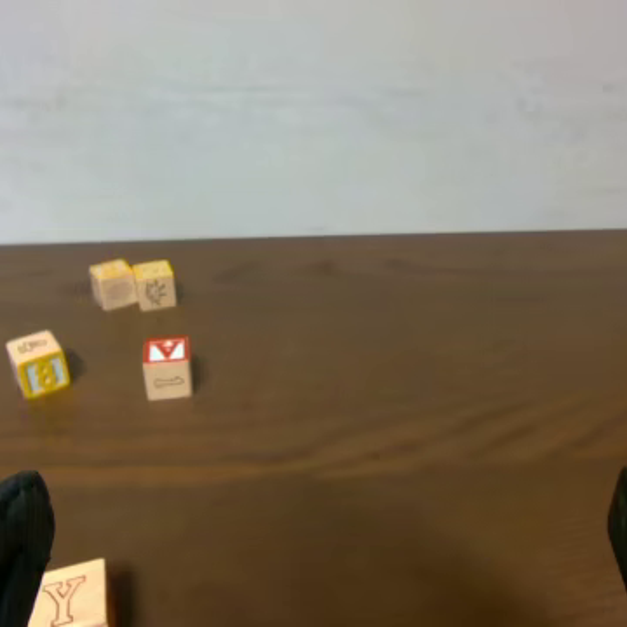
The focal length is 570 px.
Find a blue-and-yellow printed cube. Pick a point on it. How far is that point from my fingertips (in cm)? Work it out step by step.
Where the fingertips would meet: at (317, 519), depth ~ 9.5 cm
Blue-and-yellow printed cube: at (33, 364), depth ~ 36.5 cm
Forward = object depth - fingertip depth = 36.5 - 9.5 = 27.0 cm
Right of the fingertips ~ -18.5 cm
Down from the fingertips ~ 0.0 cm
Total distance = sqrt(forward**2 + right**2 + down**2) = sqrt(27.0**2 + (-18.5)**2 + 0.0**2) = 32.7 cm
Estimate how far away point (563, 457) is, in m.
0.34
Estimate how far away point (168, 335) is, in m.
0.44
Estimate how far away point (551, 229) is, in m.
0.64
